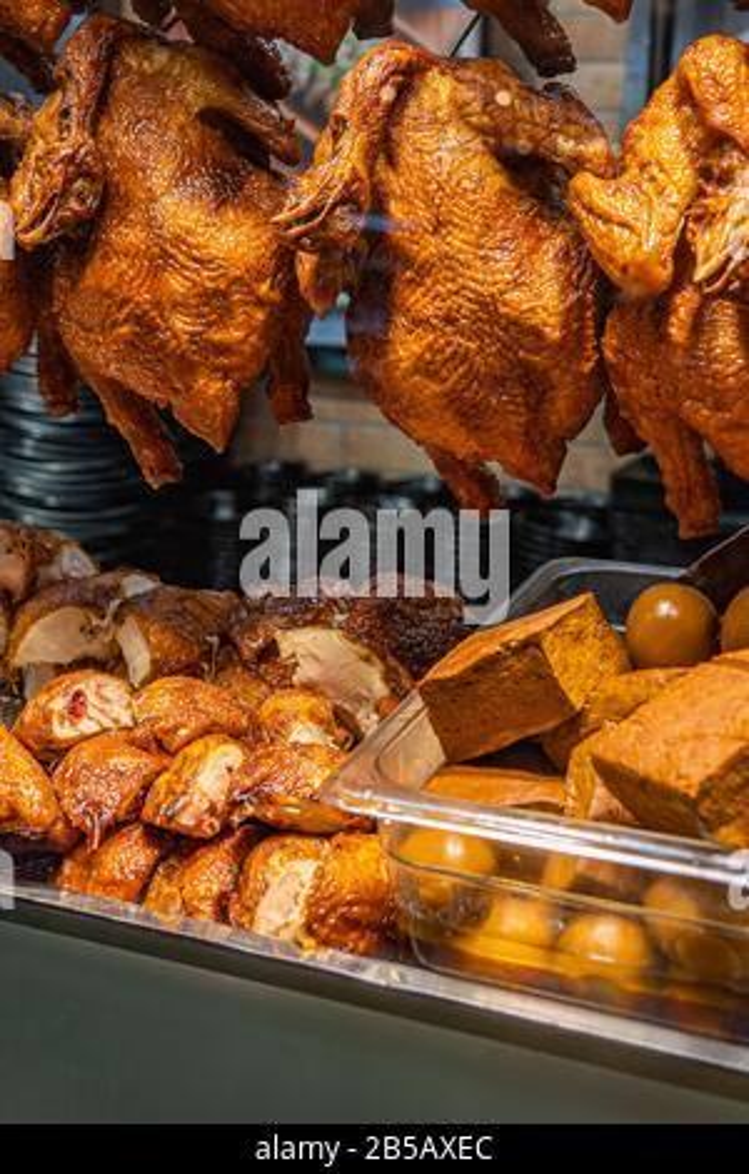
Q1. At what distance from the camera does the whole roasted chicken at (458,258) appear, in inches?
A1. Around 54.9 inches.

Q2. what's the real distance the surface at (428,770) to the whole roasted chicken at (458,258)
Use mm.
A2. Around 309 millimeters.

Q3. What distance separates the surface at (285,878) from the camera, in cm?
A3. Around 137.7 centimeters.

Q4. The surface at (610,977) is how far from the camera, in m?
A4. Around 1.235 meters.

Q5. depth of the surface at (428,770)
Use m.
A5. Around 1.369 meters.

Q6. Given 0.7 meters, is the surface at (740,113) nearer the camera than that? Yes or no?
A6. No.

